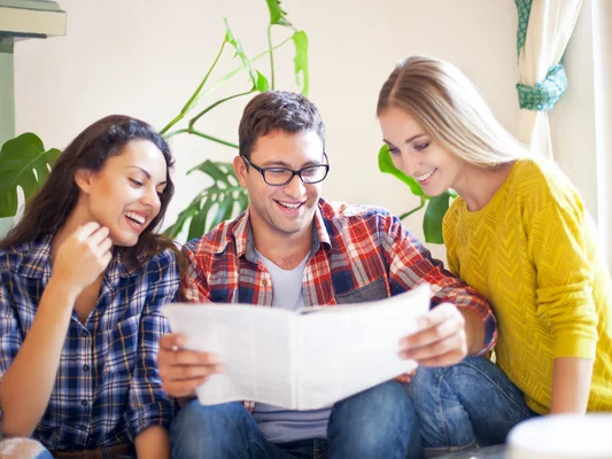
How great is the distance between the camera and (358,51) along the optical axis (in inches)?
114

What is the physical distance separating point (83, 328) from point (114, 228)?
0.70 feet

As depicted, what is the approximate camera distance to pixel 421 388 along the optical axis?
1.46 m

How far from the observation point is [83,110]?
8.07ft

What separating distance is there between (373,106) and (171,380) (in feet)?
6.19

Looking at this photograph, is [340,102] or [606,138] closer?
[606,138]

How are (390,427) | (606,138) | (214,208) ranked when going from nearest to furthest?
(390,427) → (606,138) → (214,208)

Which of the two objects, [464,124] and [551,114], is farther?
[551,114]

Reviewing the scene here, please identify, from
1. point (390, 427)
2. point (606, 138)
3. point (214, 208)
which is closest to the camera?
point (390, 427)

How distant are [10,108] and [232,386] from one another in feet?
4.93

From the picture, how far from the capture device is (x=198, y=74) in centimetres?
263

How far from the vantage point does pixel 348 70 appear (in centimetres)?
290

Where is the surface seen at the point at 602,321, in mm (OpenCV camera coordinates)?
(563, 176, 1386)

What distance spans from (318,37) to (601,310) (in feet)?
5.93

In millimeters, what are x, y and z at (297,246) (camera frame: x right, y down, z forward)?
(-18, 38, 1672)

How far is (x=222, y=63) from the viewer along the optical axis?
2.70 meters

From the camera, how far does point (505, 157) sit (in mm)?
1447

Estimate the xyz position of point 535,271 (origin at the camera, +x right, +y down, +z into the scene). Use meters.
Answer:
(0.44, 0.08, 1.38)

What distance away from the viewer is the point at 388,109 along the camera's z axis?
148 centimetres

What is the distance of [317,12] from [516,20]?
77cm

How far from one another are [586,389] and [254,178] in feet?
2.61

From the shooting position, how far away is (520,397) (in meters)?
1.50

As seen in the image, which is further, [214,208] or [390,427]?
[214,208]
